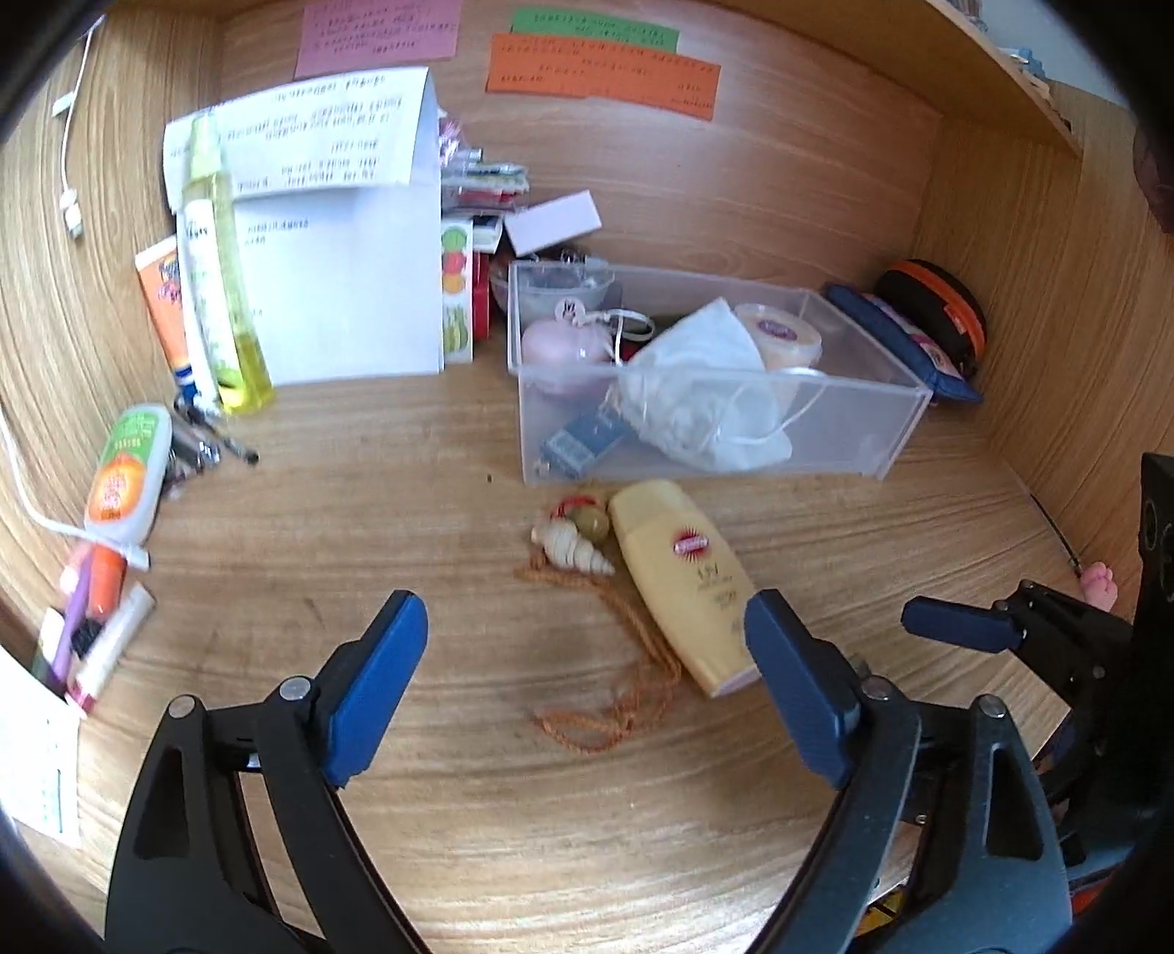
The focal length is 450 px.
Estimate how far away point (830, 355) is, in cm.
31.5
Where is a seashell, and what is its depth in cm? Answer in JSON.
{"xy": [560, 541], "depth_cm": 19.0}
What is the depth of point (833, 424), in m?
0.233
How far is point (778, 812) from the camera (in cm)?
12.0
